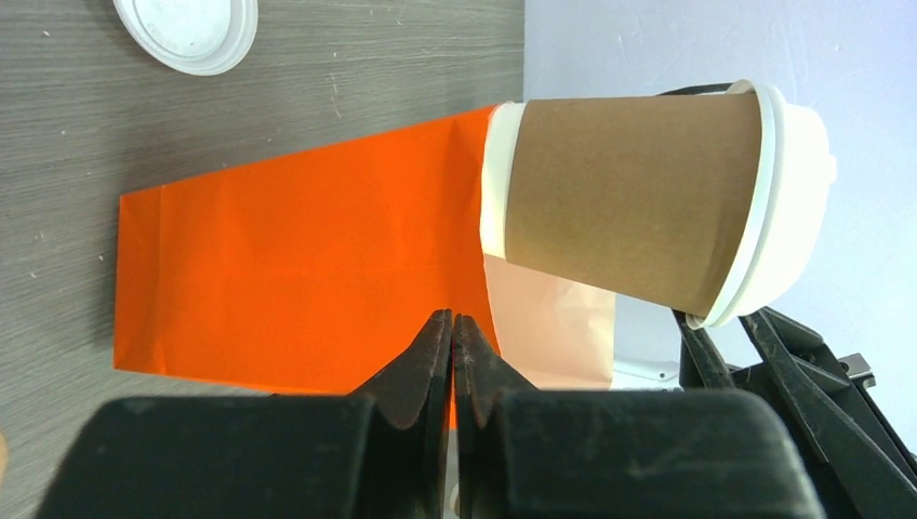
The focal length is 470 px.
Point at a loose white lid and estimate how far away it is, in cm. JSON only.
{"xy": [186, 31], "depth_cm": 30.9}
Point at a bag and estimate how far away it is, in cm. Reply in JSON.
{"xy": [291, 269], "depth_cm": 21.5}
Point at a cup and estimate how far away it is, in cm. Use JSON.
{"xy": [627, 196], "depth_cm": 15.1}
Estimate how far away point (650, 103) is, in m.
0.158
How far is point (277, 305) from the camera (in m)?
0.221
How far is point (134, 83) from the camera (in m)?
0.296
